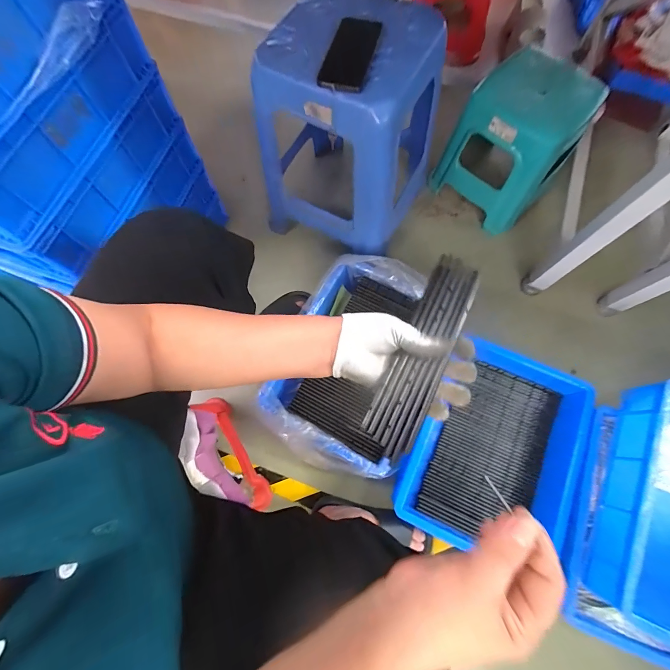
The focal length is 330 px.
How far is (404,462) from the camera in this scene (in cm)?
66.5

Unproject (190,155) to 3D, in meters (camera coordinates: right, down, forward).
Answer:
(-0.323, -0.403, 0.727)

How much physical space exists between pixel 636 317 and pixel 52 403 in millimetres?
1114

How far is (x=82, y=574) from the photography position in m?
0.174

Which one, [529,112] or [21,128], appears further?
[529,112]

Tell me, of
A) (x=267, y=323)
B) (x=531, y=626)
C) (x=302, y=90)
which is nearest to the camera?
(x=531, y=626)

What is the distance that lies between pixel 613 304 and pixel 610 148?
0.487 meters

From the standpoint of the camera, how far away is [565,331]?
88.6 centimetres

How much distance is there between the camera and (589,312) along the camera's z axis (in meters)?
0.859

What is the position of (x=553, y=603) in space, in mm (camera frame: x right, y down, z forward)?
(137, 169, 204)

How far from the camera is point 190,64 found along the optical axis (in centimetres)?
113.1

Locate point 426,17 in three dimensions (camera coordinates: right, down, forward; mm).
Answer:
(160, -558, 571)

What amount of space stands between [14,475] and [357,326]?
0.266 m

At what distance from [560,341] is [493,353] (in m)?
0.312

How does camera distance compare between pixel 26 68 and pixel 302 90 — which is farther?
pixel 302 90

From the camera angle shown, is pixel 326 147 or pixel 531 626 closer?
pixel 531 626

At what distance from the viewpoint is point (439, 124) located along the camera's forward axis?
40.60 inches

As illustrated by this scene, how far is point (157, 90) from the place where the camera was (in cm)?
59.7

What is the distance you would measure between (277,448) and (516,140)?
2.913 ft

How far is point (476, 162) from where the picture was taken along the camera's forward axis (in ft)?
3.016

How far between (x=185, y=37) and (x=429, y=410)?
1.414 meters

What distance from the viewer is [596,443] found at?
681mm

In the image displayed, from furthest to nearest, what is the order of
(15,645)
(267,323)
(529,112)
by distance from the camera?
(529,112) → (267,323) → (15,645)
